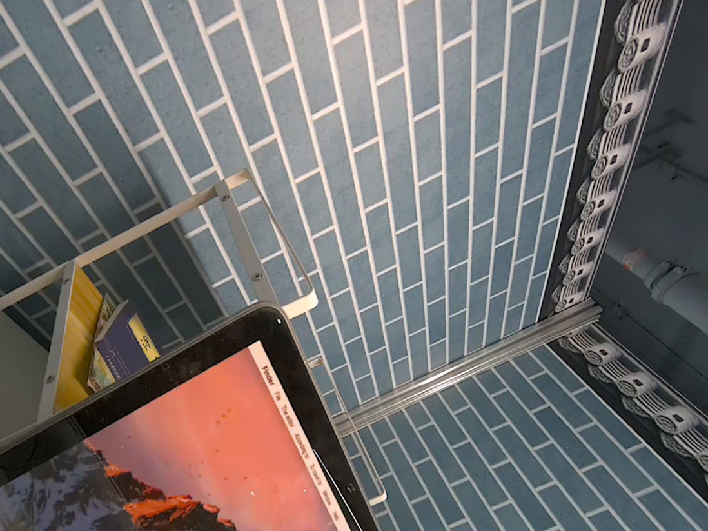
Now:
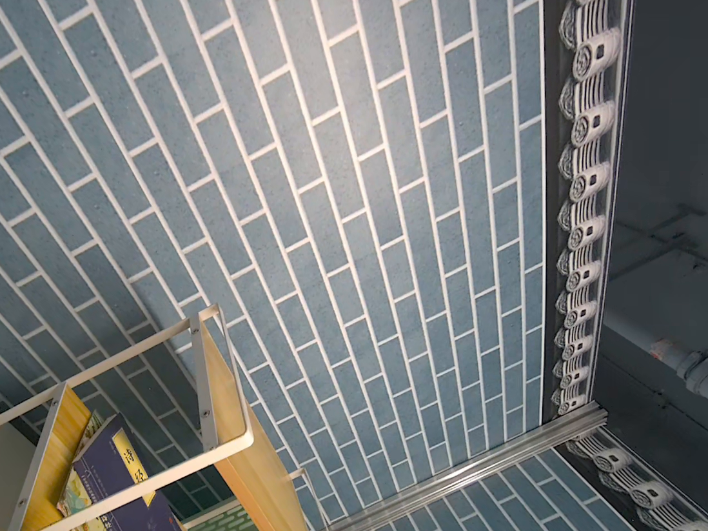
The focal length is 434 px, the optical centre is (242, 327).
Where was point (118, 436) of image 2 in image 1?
[133, 321]
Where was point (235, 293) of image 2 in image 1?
[253, 168]
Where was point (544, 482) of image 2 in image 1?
[536, 376]
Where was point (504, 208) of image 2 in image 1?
[549, 75]
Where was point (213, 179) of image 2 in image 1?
[236, 18]
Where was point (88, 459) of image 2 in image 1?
[109, 340]
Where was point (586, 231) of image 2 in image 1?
[624, 108]
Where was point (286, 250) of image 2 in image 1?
[312, 117]
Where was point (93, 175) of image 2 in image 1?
[94, 4]
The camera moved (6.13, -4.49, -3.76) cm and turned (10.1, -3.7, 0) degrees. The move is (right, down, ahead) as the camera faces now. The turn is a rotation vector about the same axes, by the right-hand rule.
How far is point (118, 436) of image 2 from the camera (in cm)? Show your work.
In image 1: (133, 321)
Lens distortion: small, but non-square pixels can throw off triangulation
Depth ≈ 53.6 cm
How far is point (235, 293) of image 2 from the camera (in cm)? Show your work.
In image 1: (253, 168)
Lens distortion: small, but non-square pixels can throw off triangulation
Depth ≈ 61.9 cm
